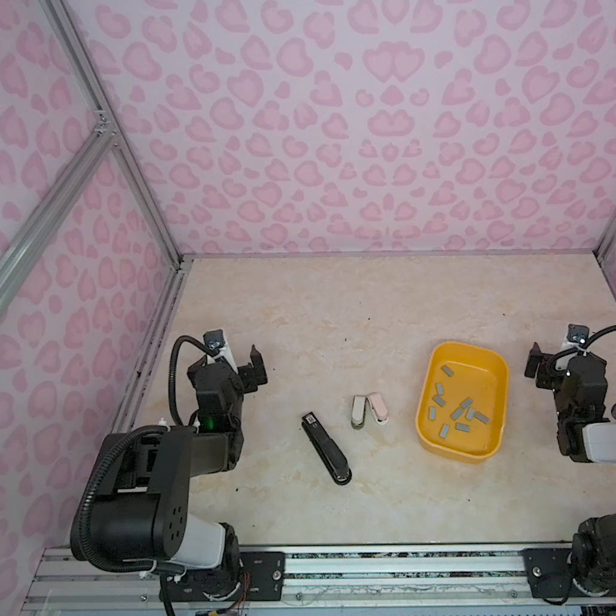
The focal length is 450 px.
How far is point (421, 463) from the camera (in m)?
0.873
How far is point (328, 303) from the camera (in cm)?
113.6
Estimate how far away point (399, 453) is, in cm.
88.9
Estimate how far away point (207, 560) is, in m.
0.626
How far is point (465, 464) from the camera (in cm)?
86.9
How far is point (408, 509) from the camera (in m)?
0.824
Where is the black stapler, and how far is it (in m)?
(332, 456), 0.848 m
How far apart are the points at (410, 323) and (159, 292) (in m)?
0.682
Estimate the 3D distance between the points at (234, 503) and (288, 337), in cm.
37.6
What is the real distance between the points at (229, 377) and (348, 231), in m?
0.600
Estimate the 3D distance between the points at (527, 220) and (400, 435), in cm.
66.3
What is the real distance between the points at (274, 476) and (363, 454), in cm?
17.5
